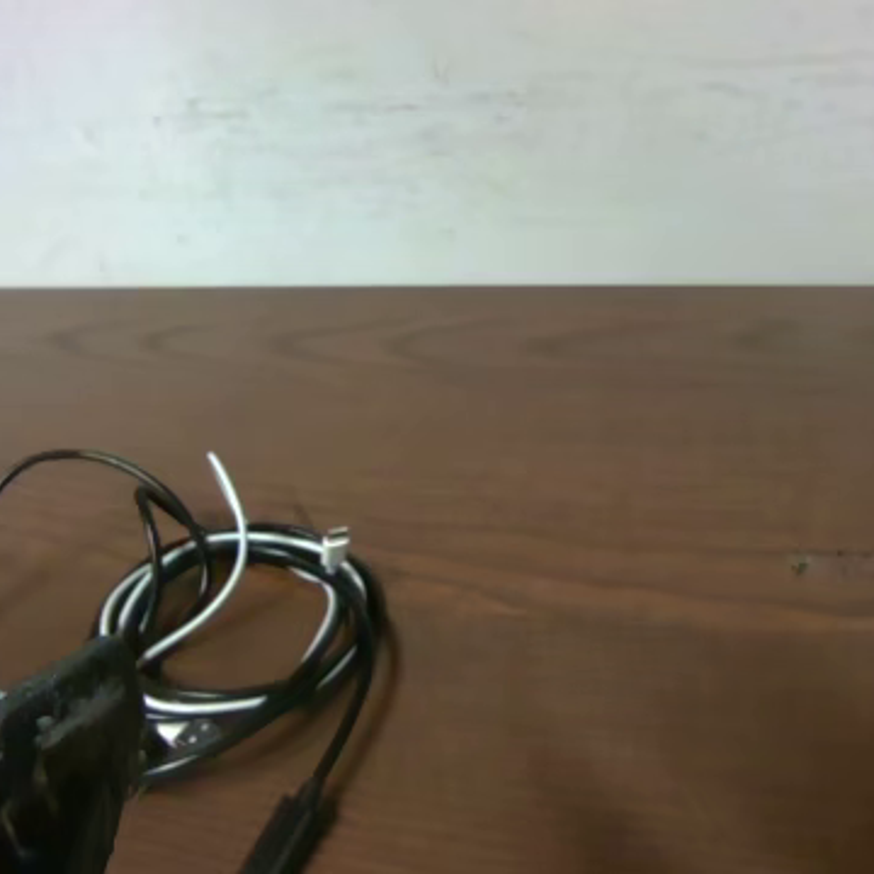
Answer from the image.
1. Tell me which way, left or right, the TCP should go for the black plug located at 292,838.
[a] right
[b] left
[b]
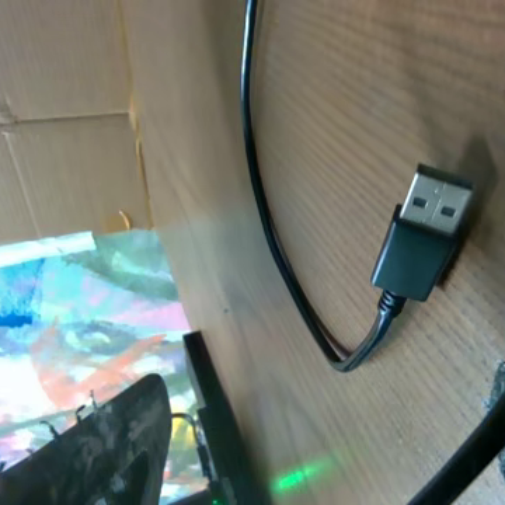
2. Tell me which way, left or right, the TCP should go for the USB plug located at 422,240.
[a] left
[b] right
[b]
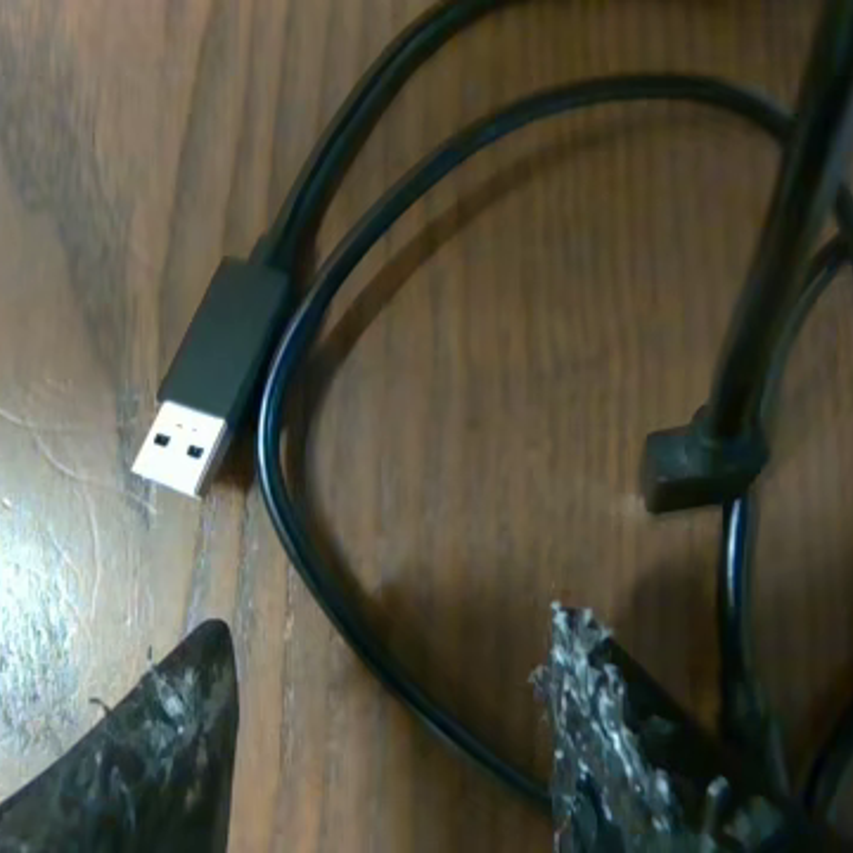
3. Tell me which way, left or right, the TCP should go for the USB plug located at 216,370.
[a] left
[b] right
[a]
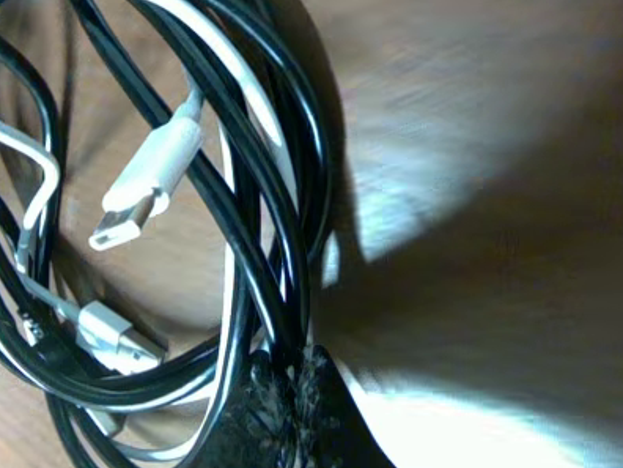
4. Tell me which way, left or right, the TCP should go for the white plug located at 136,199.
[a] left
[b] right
[a]
